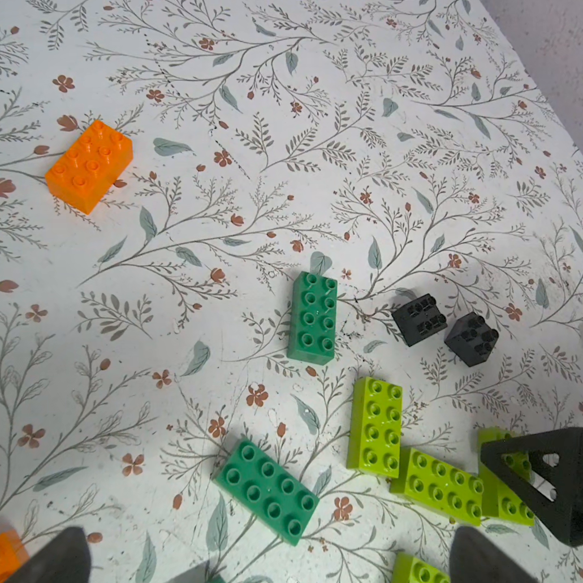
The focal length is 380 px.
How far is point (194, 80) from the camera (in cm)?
36.0
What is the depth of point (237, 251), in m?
0.31
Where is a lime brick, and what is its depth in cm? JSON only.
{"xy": [431, 481], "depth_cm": 27.4}
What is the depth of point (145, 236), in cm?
29.6
